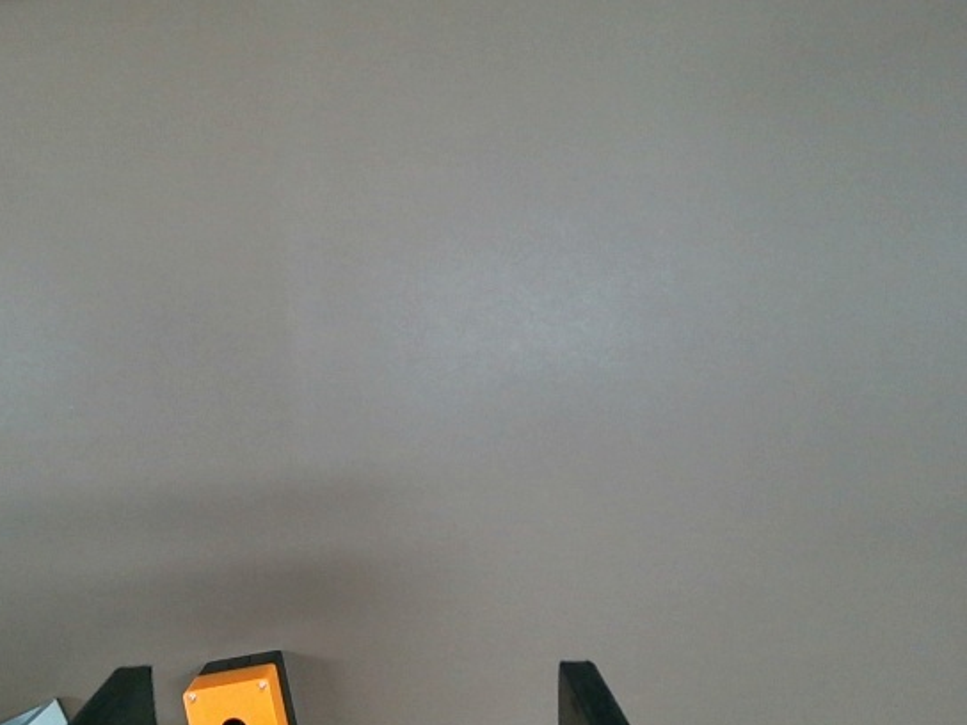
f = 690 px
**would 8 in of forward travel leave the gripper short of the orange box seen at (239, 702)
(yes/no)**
Yes.

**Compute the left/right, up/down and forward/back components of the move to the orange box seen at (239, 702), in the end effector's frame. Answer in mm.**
left: 119, down: 210 and forward: 372

